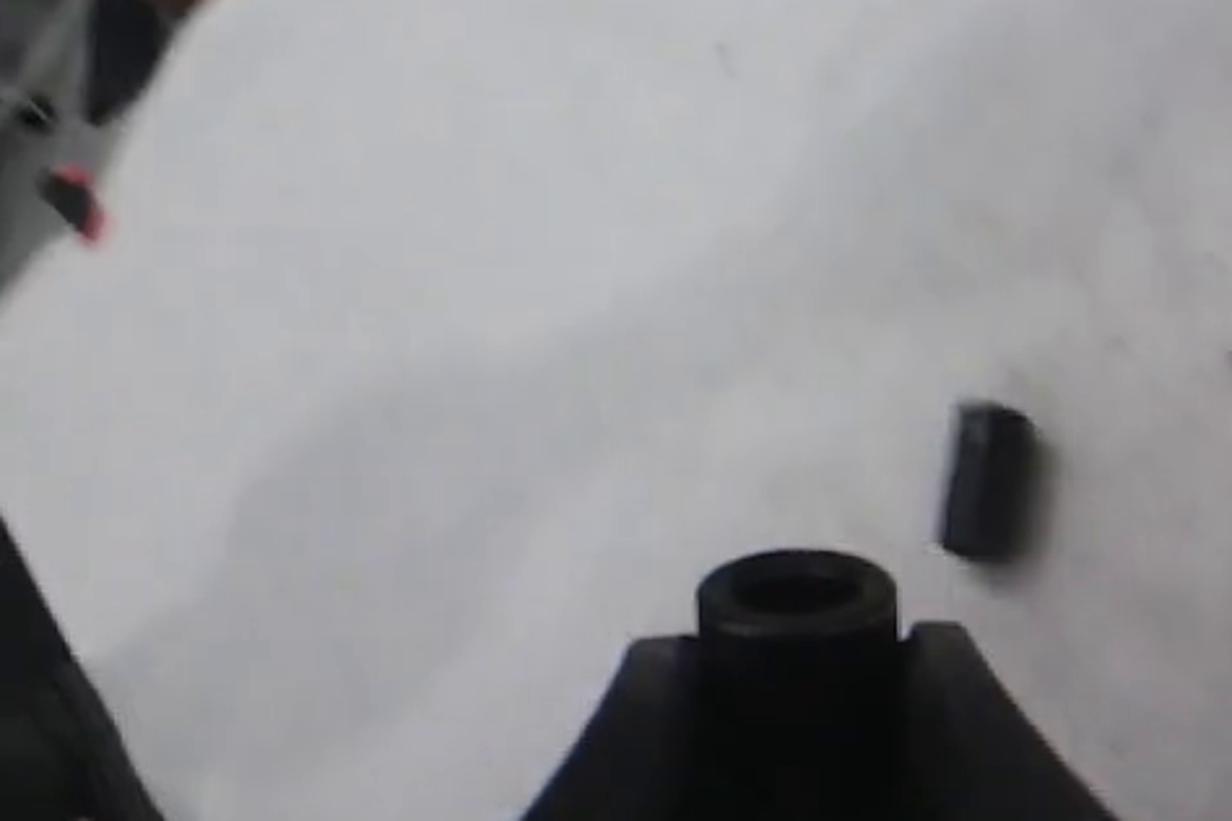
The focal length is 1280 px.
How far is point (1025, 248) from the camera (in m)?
0.32
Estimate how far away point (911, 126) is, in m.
0.36
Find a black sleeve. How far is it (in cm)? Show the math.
Pixel: (796, 744)
Endpoints: (710, 771), (900, 764)
Apparent size = √((900 - 710)² + (771 - 764)²) = 190 px
Actual size ≈ 1.6 cm
Distance from the camera = focal length · actual size / apparent size = 1280 · 1.6 / 190 = 10.8 cm
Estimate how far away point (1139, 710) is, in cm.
25.4
